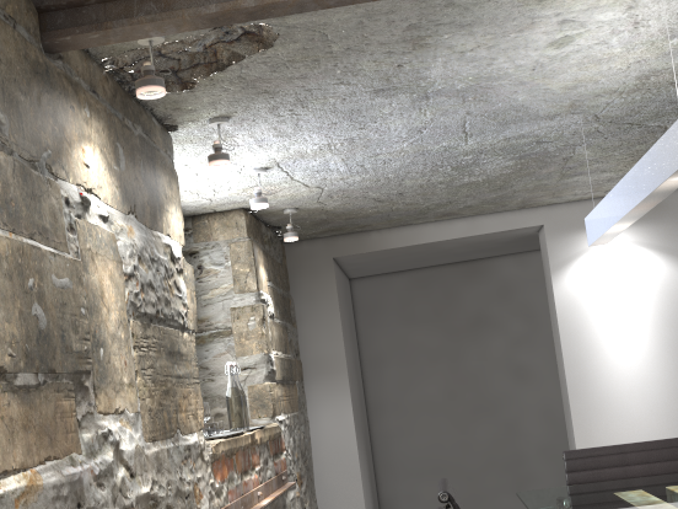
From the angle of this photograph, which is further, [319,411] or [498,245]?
[498,245]

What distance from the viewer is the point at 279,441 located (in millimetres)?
5207

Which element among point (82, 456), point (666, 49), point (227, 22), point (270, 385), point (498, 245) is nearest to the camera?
point (82, 456)

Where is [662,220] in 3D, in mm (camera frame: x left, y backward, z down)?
(-1930, -6575, -198)

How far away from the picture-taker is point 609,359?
650cm

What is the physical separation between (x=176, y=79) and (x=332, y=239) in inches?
139

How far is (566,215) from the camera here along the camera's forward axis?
261 inches

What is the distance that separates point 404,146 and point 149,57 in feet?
5.53

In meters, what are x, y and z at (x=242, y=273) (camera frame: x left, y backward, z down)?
(0.47, -5.34, 0.09)

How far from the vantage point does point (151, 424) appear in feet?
9.66

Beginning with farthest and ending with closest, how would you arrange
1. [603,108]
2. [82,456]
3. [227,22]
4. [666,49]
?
[603,108] > [666,49] > [227,22] > [82,456]

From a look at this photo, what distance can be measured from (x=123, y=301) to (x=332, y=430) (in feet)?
12.8

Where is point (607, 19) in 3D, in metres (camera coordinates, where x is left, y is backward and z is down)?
(-0.77, -3.21, -0.68)

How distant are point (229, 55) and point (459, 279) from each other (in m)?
5.06

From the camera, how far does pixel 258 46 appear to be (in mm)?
3071

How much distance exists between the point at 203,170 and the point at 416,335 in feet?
12.5

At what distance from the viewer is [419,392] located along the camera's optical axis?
26.0 ft

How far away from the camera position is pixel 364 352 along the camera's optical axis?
26.2ft

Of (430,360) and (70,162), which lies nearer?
(70,162)

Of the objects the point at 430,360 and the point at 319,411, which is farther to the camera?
the point at 430,360

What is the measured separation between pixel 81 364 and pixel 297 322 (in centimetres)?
430

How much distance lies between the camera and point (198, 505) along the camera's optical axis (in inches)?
130

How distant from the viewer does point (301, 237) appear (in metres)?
6.65
